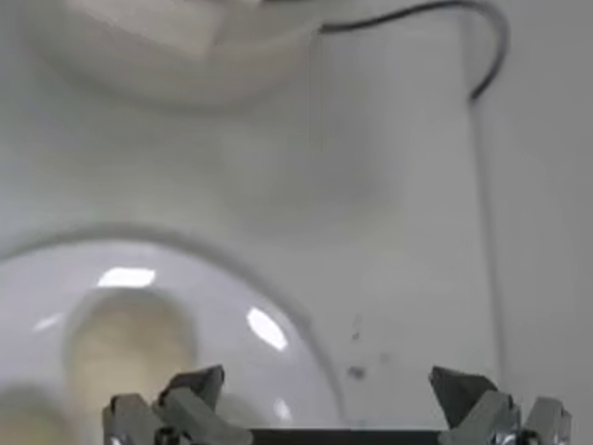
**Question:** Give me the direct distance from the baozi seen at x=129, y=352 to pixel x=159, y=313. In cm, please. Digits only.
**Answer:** 3.2

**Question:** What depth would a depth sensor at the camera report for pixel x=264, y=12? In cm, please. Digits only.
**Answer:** 36.9

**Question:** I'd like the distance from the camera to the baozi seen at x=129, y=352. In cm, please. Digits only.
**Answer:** 36.3

